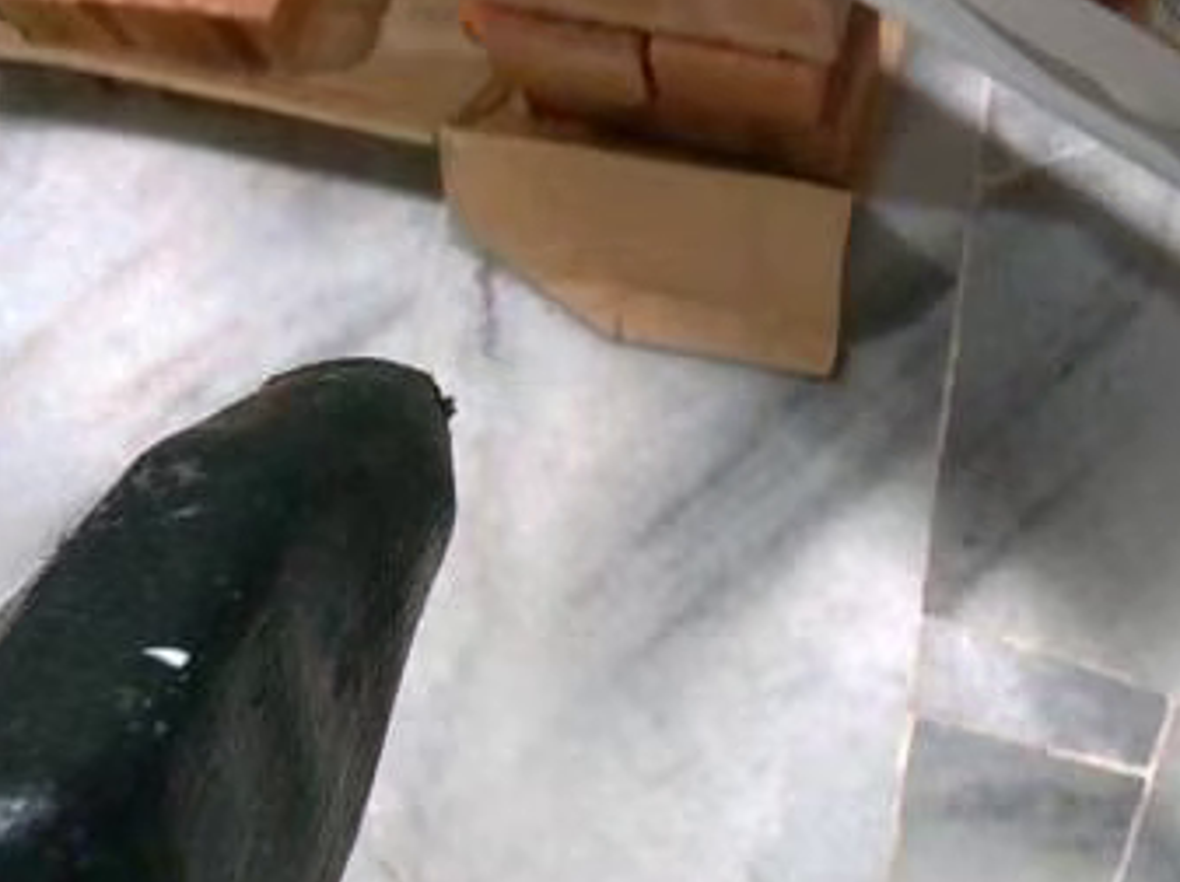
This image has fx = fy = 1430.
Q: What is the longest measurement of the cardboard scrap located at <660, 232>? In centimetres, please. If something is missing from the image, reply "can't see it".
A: Roughly 24.0 centimetres.
